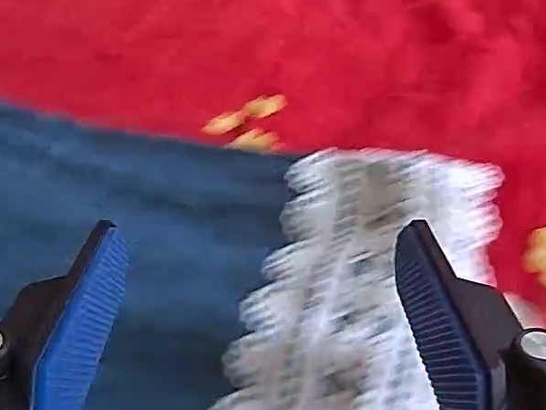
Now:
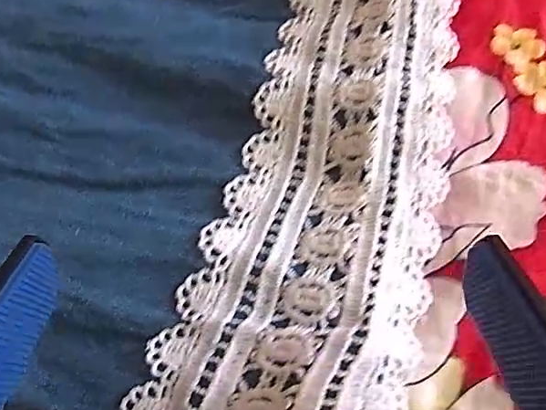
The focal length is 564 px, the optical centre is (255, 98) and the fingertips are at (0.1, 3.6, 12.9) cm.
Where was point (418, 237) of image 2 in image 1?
out of view
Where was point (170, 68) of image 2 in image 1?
[141, 309]
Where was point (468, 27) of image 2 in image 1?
[504, 237]
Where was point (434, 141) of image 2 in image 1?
out of view
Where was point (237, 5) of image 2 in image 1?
[221, 223]
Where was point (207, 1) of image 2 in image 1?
[189, 214]
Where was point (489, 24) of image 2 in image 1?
[531, 227]
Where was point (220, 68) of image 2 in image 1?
[192, 315]
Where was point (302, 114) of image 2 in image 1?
[279, 375]
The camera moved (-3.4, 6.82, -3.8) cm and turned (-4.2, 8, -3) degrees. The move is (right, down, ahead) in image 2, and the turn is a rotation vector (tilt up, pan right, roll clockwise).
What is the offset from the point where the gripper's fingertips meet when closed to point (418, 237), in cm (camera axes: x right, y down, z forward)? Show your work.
In image 1: out of view, so can't triangulate
Depth ≈ 15.8 cm
Right of the camera ≈ 4.8 cm
Down from the camera ≈ 4.1 cm
From the fingertips = (right, down, depth) − fingertips = (4.8, 4.1, 15.8) − (0.1, 3.6, 12.9) = (4.7, 0.5, 2.9) cm
Is that point where the fingertips would close? no
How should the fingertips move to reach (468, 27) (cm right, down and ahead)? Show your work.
In image 1: (504, 237)
Lens distortion: too large to triangulate
Depth ≈ 23.2 cm
Right of the camera ≈ 9.3 cm
Down from the camera ≈ -3.1 cm
From the fingertips = (right, down, depth) − fingertips = (9.3, -3.1, 23.2) − (0.1, 3.6, 12.9) = (9.2, -6.7, 10.3) cm
Is that point where the fingertips would close? no
